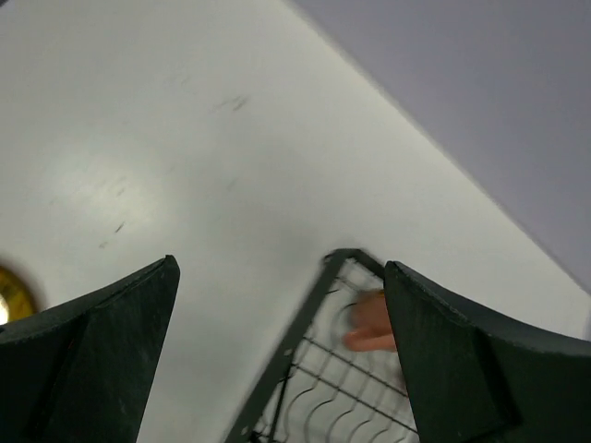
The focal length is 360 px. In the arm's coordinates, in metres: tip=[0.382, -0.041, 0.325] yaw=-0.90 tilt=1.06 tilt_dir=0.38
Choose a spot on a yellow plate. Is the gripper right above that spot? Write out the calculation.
Yellow plate: at (17, 302)
Going straight down, the gripper lands at: (168, 262)
Offset right in the picture ~ -0.145 m
Offset up in the picture ~ -0.042 m
Picture right, in the arm's axes = (cos(yaw), sin(yaw)) = (cos(-0.90), sin(-0.90)) = (0.622, -0.783)
Picture up, in the arm's axes = (-sin(yaw), cos(yaw)) = (0.783, 0.622)
Move = offset right * picture right + offset up * picture up = -0.145 * (0.622, -0.783) + (-0.042) * (0.783, 0.622) = (-0.123, 0.087) m
Target = tip + move = (0.382, -0.041) + (-0.123, 0.087) = (0.259, 0.046) m
Length of the move = sqrt((-0.123)**2 + 0.087**2) = 0.151 m
Lined up (within 0.02 m)? 0.151 >= 0.02, so no
